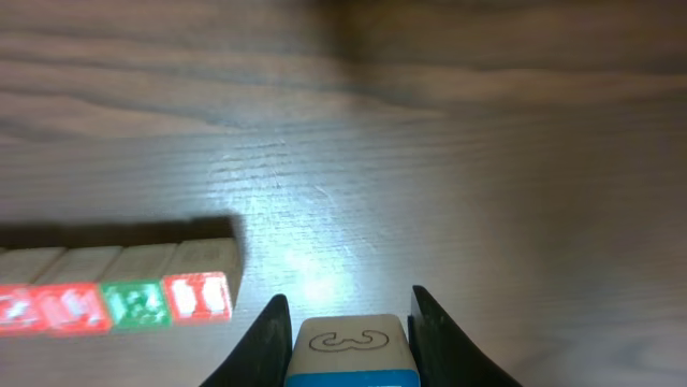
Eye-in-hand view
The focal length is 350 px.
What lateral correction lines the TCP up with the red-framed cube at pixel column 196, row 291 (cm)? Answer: Left: 7.1 centimetres
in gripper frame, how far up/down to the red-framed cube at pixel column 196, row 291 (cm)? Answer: Down: 4.4 centimetres
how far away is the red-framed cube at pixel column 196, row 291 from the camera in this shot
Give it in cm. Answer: 17.1 centimetres
